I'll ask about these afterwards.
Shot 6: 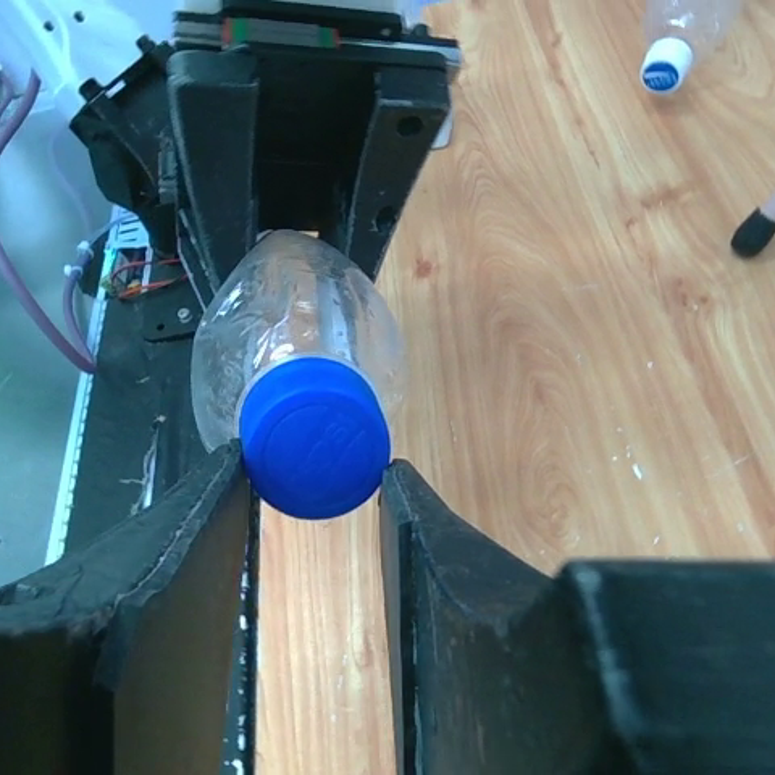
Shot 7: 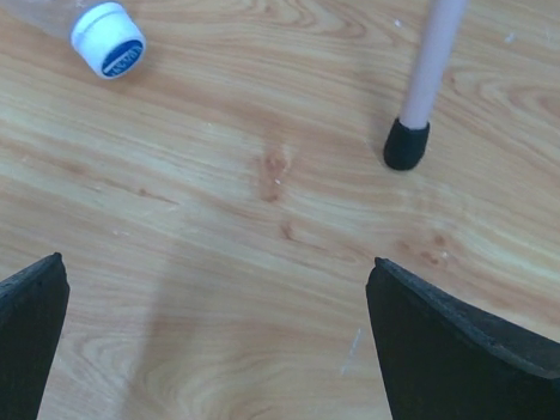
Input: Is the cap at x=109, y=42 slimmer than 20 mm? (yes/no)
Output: No
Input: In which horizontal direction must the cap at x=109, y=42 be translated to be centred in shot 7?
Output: Right
